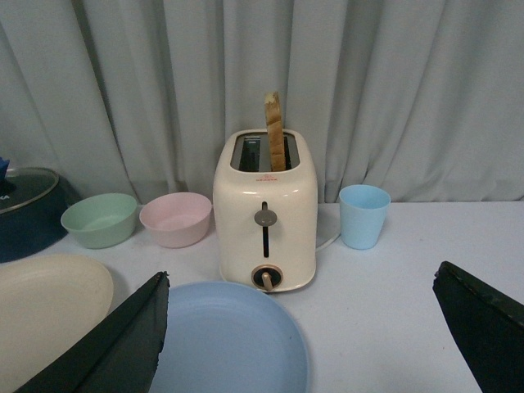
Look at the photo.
(1) For the light blue plate at pixel (230, 339), what's the left/right correction for the gripper? (in cm) No need to be exact. Format: JSON Use signs: + is right.
Solution: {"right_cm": -5}
(2) The cream plate at pixel (45, 314), left or right of the fingertips, and how much? (in cm) No need to be exact. Format: JSON Use signs: + is right.
Solution: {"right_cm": -28}
(3) How far ahead, along the approach direction, is the cream plate at pixel (45, 314) from the gripper fingers? (in cm) No need to be exact. Format: JSON
Solution: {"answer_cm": 20}
(4) how far is the light blue plate at pixel (230, 339) off the gripper line vertically in the hand cam
(in cm) No need to be exact. Format: JSON Count up as positive.
Solution: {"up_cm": -25}
(5) Let me know the depth of the light blue plate at pixel (230, 339). (in cm) No need to be exact. Format: JSON
Solution: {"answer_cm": 37}
